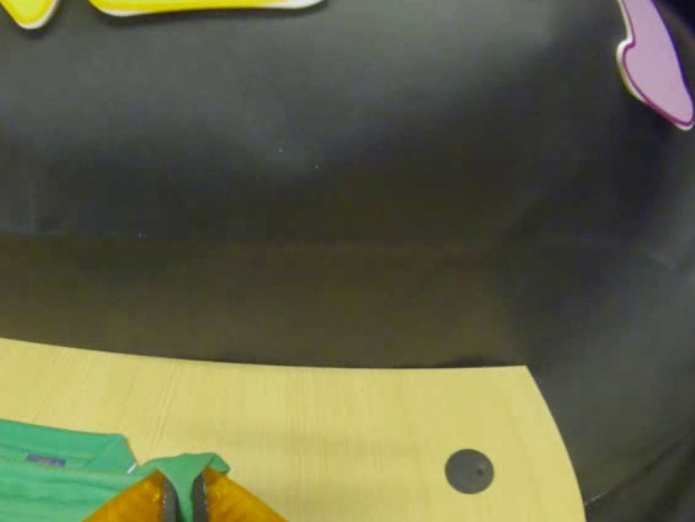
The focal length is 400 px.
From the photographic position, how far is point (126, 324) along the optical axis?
31.6 cm

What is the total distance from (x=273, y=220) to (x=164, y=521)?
0.22 metres

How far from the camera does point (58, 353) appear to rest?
0.32m

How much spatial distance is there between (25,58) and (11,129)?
0.06 metres

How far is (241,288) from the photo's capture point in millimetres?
303

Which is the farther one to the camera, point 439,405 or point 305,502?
point 439,405

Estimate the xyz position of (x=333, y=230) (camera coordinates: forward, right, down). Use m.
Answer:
(0.278, -0.009, -0.024)

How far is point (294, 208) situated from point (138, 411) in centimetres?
24.5

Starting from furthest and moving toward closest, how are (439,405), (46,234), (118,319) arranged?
(439,405) → (118,319) → (46,234)

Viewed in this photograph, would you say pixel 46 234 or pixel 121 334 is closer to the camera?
pixel 46 234

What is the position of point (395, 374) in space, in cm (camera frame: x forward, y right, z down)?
(41.6, 5.9, 13.5)

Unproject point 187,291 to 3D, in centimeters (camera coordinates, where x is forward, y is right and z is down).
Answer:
(29.7, -12.8, 2.7)

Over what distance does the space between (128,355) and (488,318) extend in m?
0.37

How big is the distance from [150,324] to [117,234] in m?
0.12

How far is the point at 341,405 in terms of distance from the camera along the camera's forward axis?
1.188ft

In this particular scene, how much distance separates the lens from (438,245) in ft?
0.99

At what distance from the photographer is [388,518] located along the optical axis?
0.842ft

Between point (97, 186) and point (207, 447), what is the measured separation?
25.4 cm

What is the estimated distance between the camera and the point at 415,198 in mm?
272

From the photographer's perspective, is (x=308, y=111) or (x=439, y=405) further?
(x=439, y=405)

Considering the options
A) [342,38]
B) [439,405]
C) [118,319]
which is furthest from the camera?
[439,405]

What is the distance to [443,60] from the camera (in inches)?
8.56

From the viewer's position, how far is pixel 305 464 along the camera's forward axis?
29.1 centimetres
